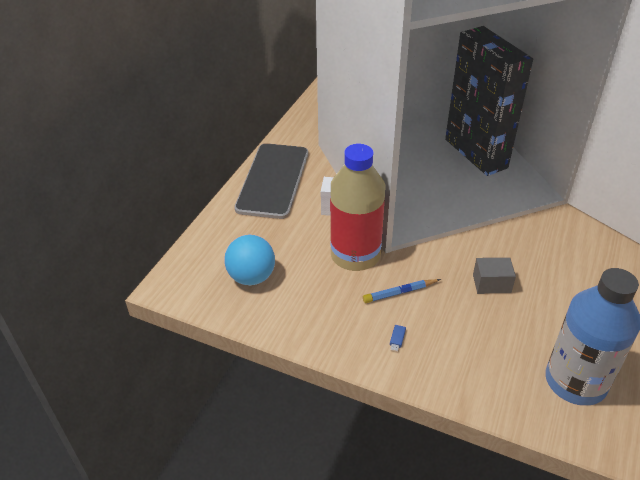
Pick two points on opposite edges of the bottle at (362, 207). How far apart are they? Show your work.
Real span: about 5.7 cm
Edge pixels: (330, 207), (383, 207)
Span in pixels = 383 - 330 = 53 px
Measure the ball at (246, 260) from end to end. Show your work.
Real span: about 5.5 cm
Edge pixels: (224, 260), (274, 260)
Span in pixels = 274 - 224 = 50 px
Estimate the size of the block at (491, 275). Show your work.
Real span: about 4.5 cm
Edge pixels: (473, 275), (515, 275)
Span in pixels = 515 - 473 = 42 px
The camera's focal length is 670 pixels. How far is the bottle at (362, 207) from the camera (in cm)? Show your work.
Depth = focal length * real span / span in pixels = 670 * 5.7 / 53 = 72.1 cm
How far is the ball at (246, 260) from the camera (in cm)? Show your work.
Depth = focal length * real span / span in pixels = 670 * 5.5 / 50 = 73.7 cm
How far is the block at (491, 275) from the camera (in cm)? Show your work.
Depth = focal length * real span / span in pixels = 670 * 4.5 / 42 = 71.8 cm
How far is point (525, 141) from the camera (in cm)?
90.2
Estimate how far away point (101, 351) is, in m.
1.144
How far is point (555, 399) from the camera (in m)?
0.652
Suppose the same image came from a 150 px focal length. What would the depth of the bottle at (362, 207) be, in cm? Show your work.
Depth = focal length * real span / span in pixels = 150 * 5.7 / 53 = 16.1 cm
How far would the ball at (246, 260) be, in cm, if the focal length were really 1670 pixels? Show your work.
Depth = focal length * real span / span in pixels = 1670 * 5.5 / 50 = 183.7 cm
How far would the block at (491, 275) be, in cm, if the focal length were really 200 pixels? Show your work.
Depth = focal length * real span / span in pixels = 200 * 4.5 / 42 = 21.4 cm
